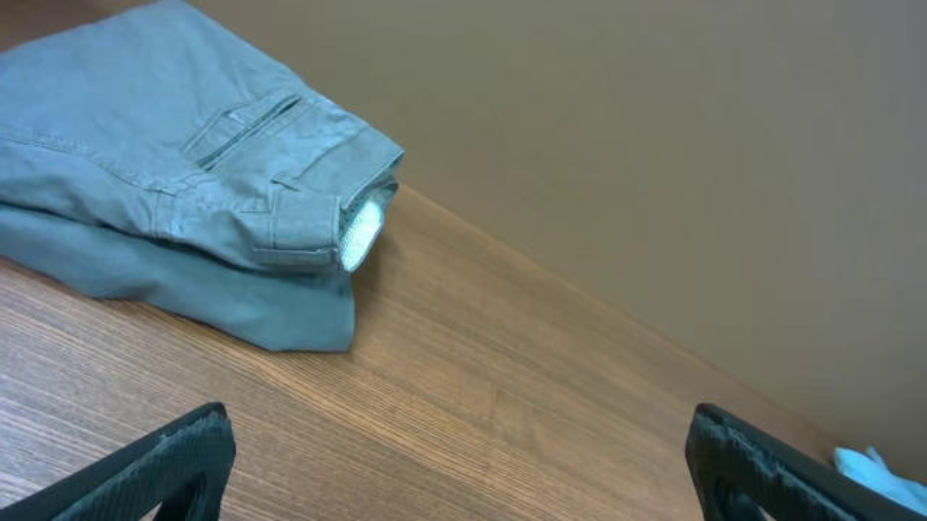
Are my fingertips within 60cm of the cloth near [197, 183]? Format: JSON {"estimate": true}
